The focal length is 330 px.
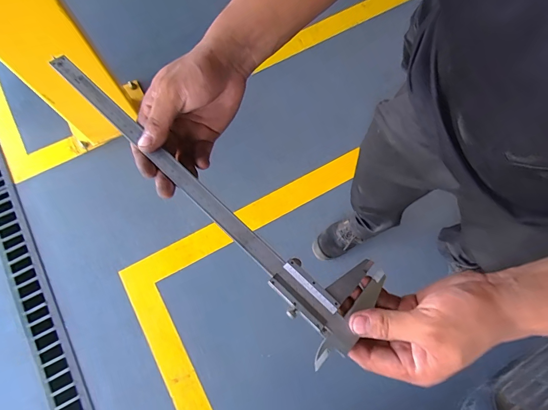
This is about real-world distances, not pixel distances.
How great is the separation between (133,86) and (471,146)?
4.754 feet

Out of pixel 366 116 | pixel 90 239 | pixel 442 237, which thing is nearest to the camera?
pixel 442 237

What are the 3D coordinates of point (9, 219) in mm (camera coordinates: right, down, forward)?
(-985, 56, 1249)

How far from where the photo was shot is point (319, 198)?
1313mm

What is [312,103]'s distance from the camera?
136.5 cm

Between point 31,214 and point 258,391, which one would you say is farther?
point 31,214

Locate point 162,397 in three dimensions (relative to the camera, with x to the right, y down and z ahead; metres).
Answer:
(-0.385, 0.665, 1.155)

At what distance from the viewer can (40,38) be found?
3.209 ft

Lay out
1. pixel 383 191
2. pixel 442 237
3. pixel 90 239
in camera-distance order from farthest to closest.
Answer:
pixel 90 239 > pixel 442 237 > pixel 383 191

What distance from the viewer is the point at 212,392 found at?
112.0 cm

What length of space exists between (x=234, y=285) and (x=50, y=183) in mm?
822

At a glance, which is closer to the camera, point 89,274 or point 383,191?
point 383,191

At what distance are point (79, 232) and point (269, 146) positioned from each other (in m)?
0.79

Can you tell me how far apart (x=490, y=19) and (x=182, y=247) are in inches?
45.75

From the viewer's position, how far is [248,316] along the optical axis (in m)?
1.23

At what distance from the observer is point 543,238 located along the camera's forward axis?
0.54m

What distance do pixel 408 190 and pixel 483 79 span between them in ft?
1.50

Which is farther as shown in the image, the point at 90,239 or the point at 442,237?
the point at 90,239

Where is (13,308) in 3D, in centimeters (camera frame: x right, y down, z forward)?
(-88.0, 35.0, 113.3)

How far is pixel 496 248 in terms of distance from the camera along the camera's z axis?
687 mm

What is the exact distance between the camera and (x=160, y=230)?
1.27 metres

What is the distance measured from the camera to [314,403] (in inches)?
44.82

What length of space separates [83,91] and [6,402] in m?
1.27
